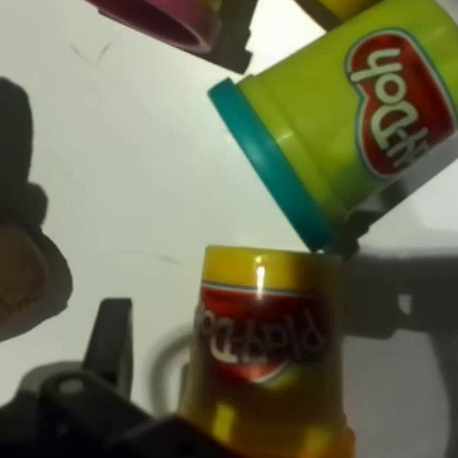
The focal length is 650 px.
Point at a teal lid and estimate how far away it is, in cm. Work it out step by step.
Location: (244, 124)
Endpoints: (217, 84), (325, 246)
Apparent span = sqrt((325 - 217)**2 + (246 - 84)**2) = 195 px
Real span ~ 4.8 cm
Depth = focal length * real span / apparent span = 650 * 4.8 / 195 = 16.0 cm
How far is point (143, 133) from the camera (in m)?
0.209
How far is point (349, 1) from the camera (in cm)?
15.9
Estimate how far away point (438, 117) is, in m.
0.151
